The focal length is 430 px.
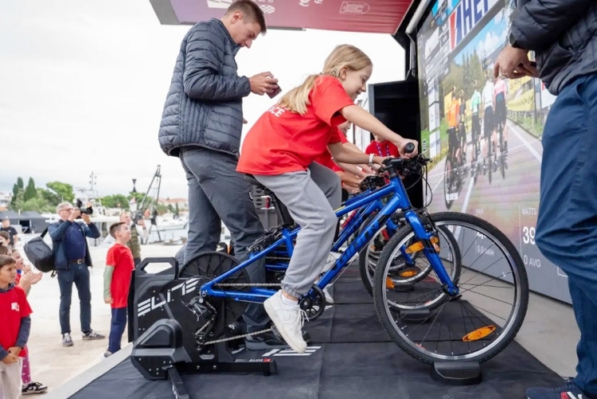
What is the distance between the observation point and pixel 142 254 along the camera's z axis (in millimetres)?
18281

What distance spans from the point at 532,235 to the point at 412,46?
15.2ft

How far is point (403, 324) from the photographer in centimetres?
219

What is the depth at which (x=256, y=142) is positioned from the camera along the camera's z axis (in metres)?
1.73

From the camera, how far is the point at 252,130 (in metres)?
1.79

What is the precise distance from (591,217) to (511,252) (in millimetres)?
568

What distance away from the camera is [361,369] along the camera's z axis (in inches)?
63.4

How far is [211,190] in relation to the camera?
1961 millimetres

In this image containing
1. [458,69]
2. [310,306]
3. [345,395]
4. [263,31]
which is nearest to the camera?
[345,395]

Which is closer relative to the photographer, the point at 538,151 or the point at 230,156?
the point at 230,156

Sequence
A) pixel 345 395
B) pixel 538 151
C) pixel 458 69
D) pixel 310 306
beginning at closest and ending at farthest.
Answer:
pixel 345 395, pixel 310 306, pixel 538 151, pixel 458 69

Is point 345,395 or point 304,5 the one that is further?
point 304,5

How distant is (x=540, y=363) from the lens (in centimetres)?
158

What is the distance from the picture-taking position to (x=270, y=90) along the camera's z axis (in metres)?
2.08

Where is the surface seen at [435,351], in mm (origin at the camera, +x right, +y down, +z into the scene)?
(551, 610, 1720)

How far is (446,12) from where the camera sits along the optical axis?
4.88 meters

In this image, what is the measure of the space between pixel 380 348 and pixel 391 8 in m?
5.40

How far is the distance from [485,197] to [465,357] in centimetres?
250

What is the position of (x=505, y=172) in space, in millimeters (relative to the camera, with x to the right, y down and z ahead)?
(1597, -209, 3314)

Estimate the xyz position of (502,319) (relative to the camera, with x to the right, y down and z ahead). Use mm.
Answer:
(1065, 627, 2236)

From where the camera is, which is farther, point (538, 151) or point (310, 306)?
point (538, 151)

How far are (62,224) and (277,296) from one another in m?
4.05

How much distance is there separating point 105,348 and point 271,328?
174 inches
